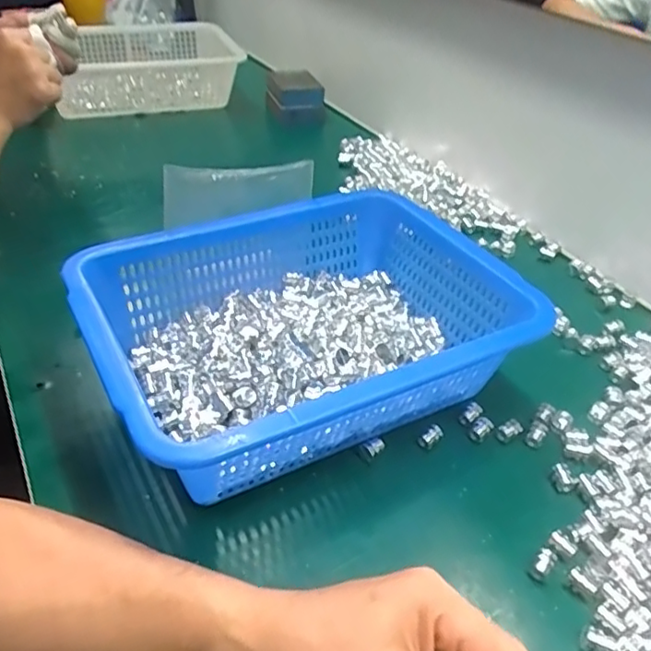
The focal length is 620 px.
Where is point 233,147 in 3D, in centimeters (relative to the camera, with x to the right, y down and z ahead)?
(-15.4, -30.0, 102.7)

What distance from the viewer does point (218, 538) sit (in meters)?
0.401

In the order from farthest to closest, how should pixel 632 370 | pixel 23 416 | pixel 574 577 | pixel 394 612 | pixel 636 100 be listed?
pixel 636 100, pixel 632 370, pixel 23 416, pixel 574 577, pixel 394 612

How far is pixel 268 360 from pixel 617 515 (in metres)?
0.252

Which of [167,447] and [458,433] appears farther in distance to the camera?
[458,433]

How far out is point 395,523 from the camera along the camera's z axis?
40.5 centimetres

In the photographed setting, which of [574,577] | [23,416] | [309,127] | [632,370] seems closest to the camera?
[574,577]

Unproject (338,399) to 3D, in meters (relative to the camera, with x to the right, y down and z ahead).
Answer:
(0.007, 0.042, 0.348)

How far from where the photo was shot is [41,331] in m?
0.526

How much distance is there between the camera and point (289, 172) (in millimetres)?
527

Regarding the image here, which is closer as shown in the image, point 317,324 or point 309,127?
point 317,324

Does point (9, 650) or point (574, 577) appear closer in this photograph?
point (9, 650)

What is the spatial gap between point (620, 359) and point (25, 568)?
0.477 metres

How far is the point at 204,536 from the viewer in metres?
0.398

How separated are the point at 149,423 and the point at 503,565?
23.4cm

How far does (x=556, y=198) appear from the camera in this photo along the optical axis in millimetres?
706

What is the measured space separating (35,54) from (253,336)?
31.6cm

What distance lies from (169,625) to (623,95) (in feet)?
2.156

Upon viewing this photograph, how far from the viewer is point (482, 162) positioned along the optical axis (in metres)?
0.775

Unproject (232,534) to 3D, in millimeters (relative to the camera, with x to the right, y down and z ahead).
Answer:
(-61, 138, 405)

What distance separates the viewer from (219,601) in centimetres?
28.6

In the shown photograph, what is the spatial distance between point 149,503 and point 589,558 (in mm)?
280

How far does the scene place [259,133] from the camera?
3.216 feet
